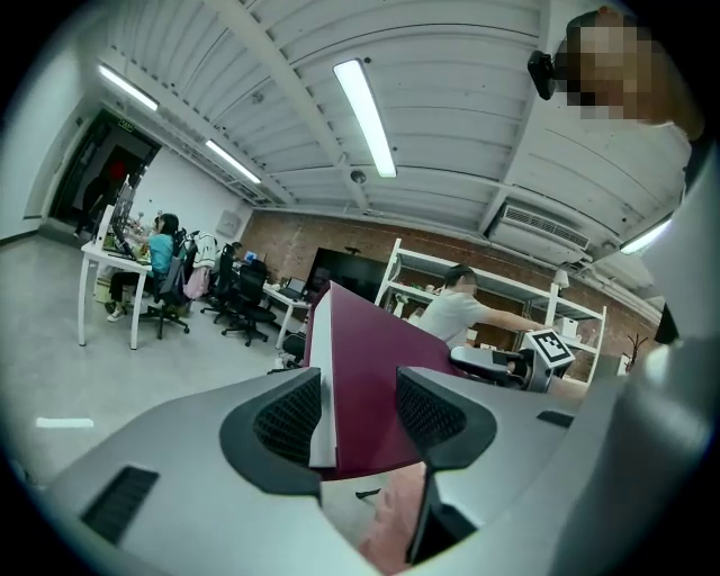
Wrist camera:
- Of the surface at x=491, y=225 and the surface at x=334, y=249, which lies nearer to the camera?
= surface at x=491, y=225
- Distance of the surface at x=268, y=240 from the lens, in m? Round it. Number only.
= 4.0
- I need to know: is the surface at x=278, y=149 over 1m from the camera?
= Yes.
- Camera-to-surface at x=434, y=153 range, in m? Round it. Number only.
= 1.6
